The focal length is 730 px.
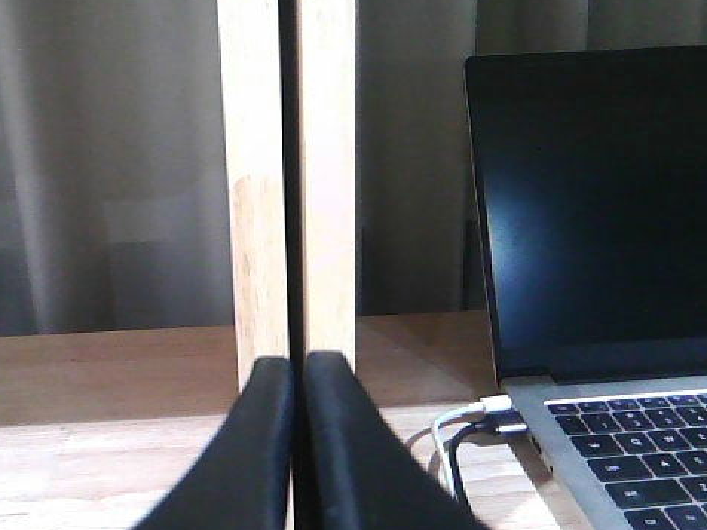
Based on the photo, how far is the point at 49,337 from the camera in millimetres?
562

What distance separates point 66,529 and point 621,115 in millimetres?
413

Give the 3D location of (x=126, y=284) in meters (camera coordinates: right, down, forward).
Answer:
(-0.194, 0.017, 0.620)

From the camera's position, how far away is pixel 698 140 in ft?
1.646

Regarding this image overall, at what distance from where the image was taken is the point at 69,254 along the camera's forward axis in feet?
1.979

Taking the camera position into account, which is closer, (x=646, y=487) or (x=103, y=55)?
(x=646, y=487)

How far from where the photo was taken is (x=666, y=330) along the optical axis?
486 millimetres

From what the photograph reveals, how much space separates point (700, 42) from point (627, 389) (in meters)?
0.319

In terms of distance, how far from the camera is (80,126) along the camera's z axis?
57.7cm

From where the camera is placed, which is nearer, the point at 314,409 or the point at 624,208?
the point at 314,409

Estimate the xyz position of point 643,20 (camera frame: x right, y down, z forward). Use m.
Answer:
(0.231, -0.196, 0.600)

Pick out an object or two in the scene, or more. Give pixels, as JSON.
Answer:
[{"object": "vertical wood post", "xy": [257, 119]}]

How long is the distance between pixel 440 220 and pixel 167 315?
0.248m

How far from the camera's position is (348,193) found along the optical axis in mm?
192

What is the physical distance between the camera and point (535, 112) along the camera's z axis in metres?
0.492

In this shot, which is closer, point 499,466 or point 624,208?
point 499,466

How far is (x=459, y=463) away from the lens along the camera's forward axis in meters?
0.410

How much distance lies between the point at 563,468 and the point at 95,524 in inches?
9.22
